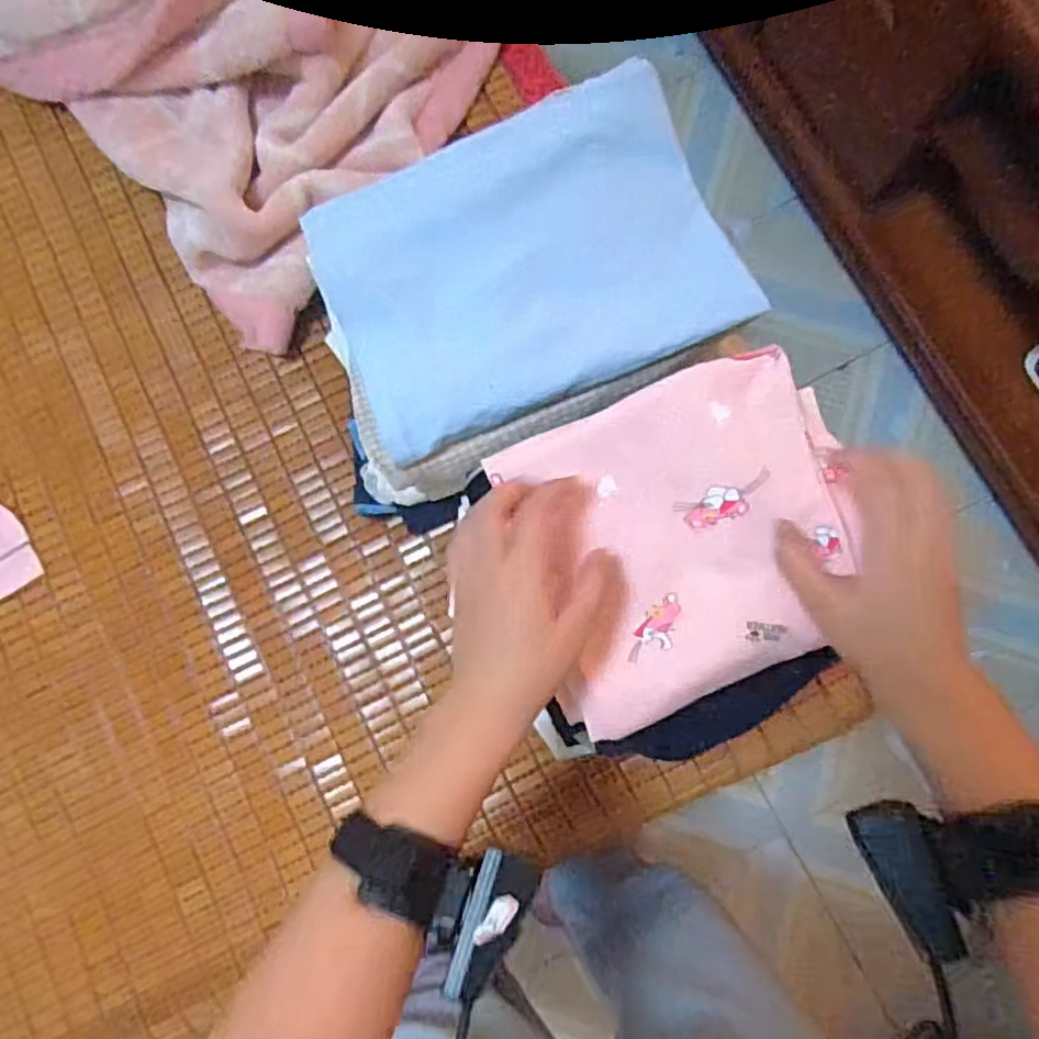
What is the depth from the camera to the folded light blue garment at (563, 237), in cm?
58.6
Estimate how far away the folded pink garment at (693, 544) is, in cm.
45.4
